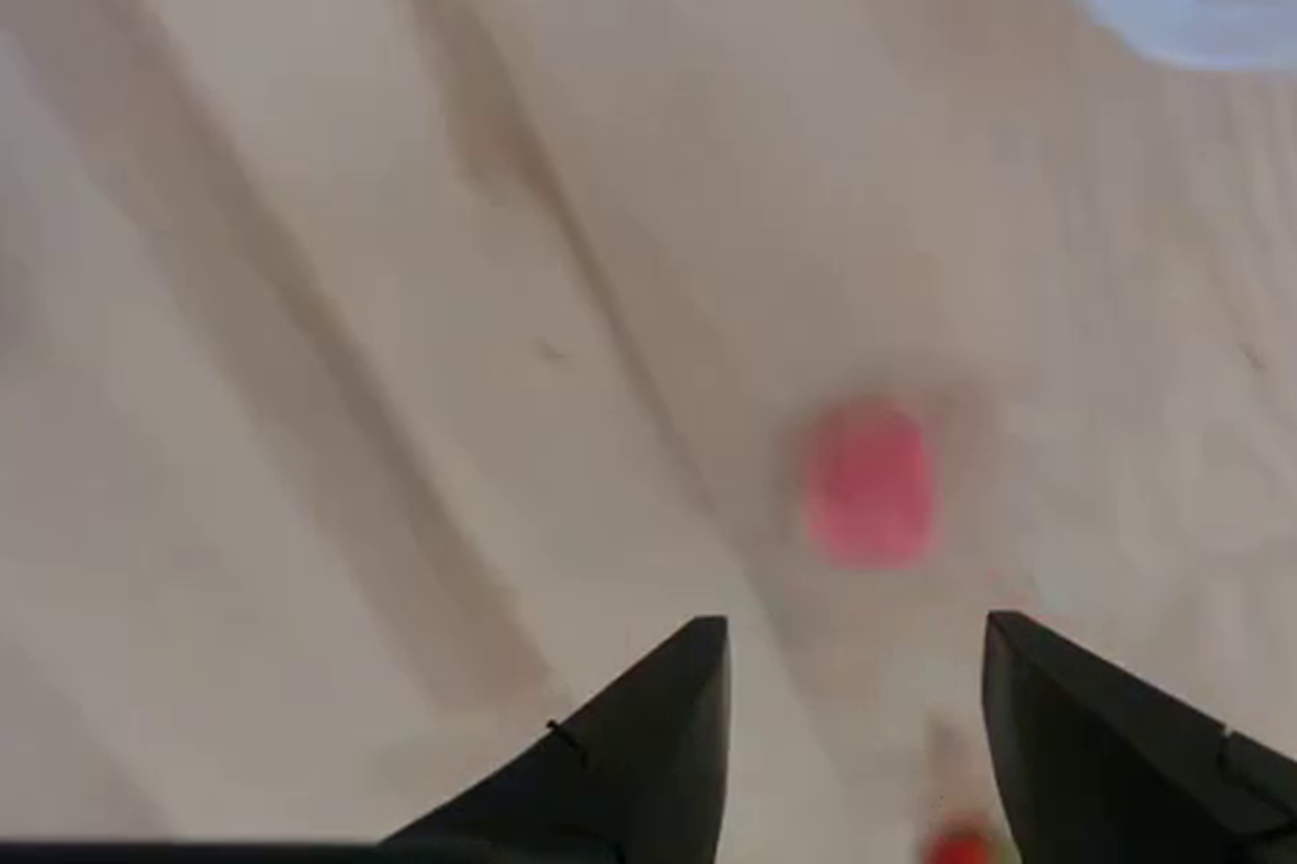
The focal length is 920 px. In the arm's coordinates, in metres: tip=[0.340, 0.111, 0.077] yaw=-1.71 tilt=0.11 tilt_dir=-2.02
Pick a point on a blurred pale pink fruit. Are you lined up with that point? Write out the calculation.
Blurred pale pink fruit: pixel (867, 482)
Going straight down, the gripper lands at: (773, 429)
Offset right in the image ≈ 0.021 m
Offset up in the image ≈ -0.012 m
Image right, in the arm's axes = (cos(yaw), sin(yaw)) = (cos(-1.71), sin(-1.71)) = (-0.139, -0.990)
Image up, in the arm's axes = (-sin(yaw), cos(yaw)) = (0.990, -0.139)
Move = offset right · image right + offset up · image up = 0.021 · (-0.139, -0.990) + (-0.012) · (0.990, -0.139) = (-0.015, -0.019) m
Goal = tip + move = (0.340, 0.111) + (-0.015, -0.019) = (0.325, 0.092) m
Length of the move = √((-0.015)² + (-0.019)²) = 0.024 m
Lined up (within 0.02 m)? 0.024 ≥ 0.02, so no
